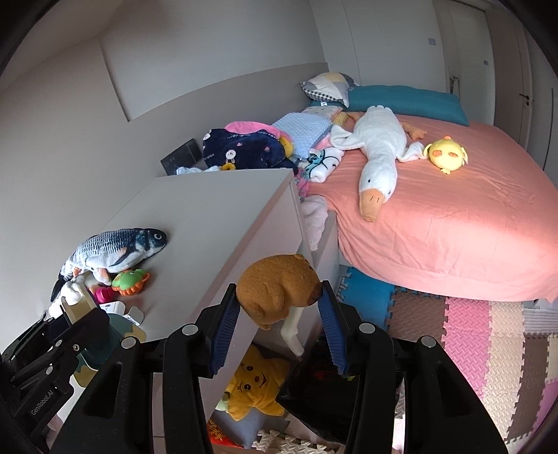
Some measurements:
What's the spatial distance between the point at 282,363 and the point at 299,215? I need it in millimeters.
656 millimeters.
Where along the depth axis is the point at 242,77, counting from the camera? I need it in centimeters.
85.6 centimeters.
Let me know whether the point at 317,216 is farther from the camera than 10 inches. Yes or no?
Yes.
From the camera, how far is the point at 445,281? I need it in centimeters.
69.0 centimeters.
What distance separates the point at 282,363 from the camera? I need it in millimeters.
771 millimeters.
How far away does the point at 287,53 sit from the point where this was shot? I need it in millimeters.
1210 millimeters.
